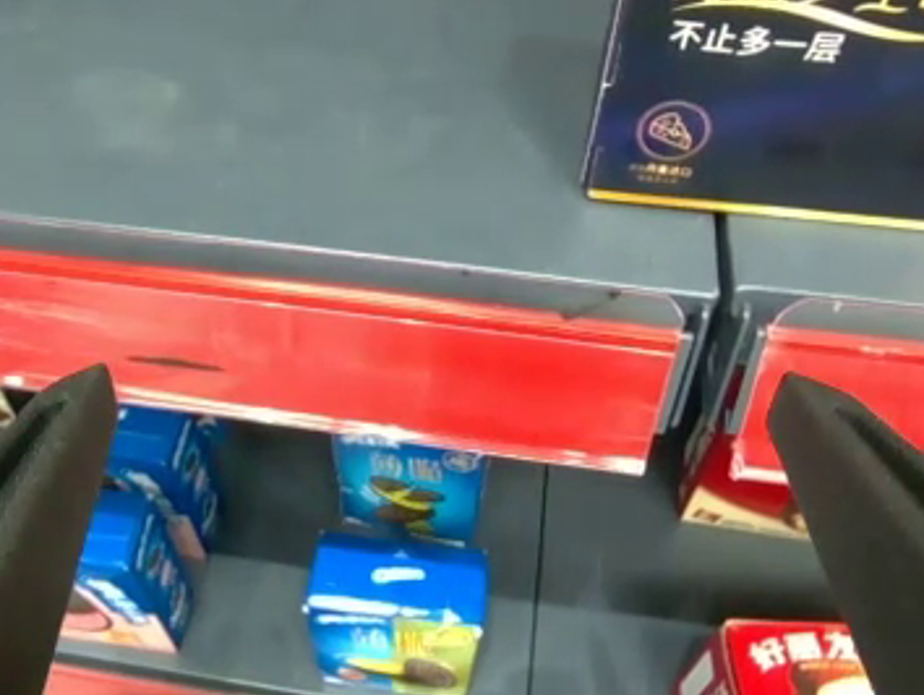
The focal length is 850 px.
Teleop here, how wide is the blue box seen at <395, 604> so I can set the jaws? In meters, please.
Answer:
0.10 m
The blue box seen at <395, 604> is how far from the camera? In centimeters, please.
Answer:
47 cm
